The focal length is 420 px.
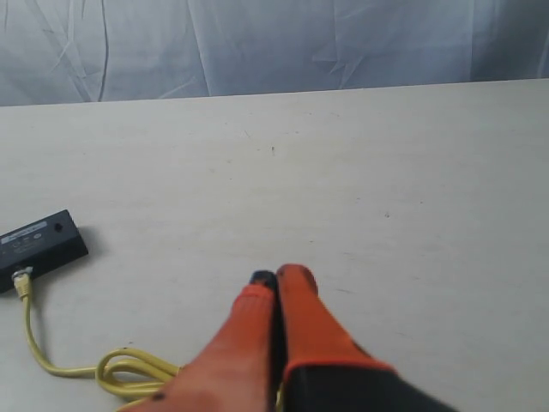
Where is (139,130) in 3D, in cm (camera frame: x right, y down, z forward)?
(-19.5, -8.5, 61.7)

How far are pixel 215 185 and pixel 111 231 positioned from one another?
119 mm

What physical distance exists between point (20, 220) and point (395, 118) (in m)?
0.47

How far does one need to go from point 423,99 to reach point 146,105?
16.93 inches

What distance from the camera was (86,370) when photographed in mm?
300

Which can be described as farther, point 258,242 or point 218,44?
point 218,44

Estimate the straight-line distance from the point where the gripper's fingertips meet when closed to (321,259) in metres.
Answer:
0.25

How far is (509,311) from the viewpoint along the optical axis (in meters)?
0.31

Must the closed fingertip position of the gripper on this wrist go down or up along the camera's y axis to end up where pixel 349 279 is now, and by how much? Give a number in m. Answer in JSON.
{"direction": "down", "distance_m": 0.041}

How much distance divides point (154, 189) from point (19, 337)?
20.1cm

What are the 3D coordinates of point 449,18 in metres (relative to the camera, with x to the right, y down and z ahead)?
(0.289, -0.278, 0.700)

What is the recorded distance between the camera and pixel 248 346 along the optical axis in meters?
0.08

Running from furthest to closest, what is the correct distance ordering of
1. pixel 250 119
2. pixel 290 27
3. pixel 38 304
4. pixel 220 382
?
pixel 290 27
pixel 250 119
pixel 38 304
pixel 220 382

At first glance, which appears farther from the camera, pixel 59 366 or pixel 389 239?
pixel 389 239

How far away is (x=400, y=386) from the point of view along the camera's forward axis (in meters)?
0.06

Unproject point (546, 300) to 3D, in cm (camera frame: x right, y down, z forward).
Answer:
(20.1, 8.3, 31.4)

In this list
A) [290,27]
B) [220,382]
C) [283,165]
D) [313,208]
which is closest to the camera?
[220,382]

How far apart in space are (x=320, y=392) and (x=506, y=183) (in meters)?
0.44

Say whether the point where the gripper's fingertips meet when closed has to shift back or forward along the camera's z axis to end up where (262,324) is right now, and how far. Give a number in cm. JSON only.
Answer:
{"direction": "back", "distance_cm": 3.3}

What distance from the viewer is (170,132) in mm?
602

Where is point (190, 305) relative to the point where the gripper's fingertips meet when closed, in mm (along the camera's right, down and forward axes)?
(-69, 61, 222)

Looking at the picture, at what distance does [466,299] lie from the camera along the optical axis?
322mm

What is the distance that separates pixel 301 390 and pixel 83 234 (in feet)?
1.36

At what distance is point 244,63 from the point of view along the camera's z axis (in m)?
0.78

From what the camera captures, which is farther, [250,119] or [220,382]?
[250,119]

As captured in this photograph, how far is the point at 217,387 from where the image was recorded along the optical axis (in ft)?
0.21

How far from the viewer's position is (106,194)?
487 millimetres
